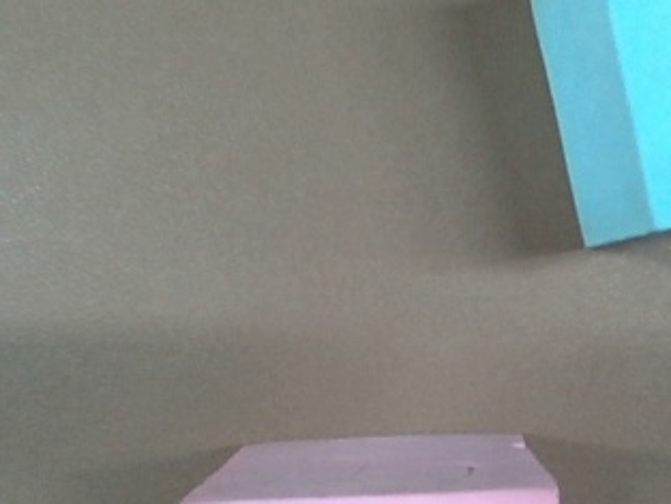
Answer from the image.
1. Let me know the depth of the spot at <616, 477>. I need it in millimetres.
183 millimetres.
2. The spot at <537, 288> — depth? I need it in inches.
7.4 inches.
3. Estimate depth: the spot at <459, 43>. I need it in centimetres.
19.3 centimetres.
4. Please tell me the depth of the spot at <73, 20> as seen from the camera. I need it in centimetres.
20.2 centimetres.
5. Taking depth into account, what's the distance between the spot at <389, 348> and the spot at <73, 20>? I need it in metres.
0.103 metres.
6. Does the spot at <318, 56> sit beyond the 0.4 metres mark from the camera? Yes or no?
No.
